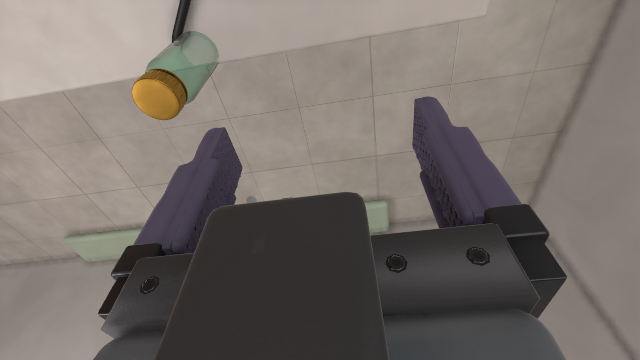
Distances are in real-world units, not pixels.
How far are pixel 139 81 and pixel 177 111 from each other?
0.117ft

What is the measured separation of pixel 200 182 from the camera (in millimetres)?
121

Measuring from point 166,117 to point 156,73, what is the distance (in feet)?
0.123

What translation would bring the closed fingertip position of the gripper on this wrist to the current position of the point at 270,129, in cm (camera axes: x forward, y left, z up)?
(112.2, 21.4, 19.5)

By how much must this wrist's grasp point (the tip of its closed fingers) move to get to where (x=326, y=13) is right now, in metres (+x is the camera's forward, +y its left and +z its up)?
(0.164, -0.007, 0.157)

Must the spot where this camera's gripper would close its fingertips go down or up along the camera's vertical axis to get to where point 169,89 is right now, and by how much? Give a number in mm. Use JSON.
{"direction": "up", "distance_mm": 53}

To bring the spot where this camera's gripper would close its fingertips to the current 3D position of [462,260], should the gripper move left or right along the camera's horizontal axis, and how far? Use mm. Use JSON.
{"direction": "right", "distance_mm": 31}

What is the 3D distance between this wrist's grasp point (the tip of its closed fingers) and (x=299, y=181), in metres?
1.327

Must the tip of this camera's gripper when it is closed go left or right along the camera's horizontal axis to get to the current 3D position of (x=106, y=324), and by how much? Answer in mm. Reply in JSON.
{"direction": "left", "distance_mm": 50}

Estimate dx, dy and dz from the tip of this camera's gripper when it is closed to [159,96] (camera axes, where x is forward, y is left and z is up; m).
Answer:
(0.097, 0.138, 0.048)

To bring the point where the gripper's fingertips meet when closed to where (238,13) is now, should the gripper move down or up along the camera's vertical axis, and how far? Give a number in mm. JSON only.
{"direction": "up", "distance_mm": 157}

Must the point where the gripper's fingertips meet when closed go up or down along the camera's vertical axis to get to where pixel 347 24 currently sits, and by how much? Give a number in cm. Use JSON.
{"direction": "up", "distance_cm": 14.9}

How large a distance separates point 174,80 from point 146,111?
38mm

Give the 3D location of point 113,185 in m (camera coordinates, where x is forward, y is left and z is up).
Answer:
(1.498, 1.044, -0.028)

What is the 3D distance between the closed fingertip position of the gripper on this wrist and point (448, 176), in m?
0.074

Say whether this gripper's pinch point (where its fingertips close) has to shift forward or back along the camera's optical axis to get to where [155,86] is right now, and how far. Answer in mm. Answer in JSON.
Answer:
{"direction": "forward", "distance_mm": 92}

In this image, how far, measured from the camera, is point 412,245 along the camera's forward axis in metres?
0.070

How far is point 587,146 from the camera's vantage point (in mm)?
1157

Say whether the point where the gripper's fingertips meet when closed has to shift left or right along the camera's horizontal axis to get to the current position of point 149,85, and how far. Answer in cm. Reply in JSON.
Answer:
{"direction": "left", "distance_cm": 14.3}

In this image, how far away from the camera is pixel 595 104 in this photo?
1096 mm
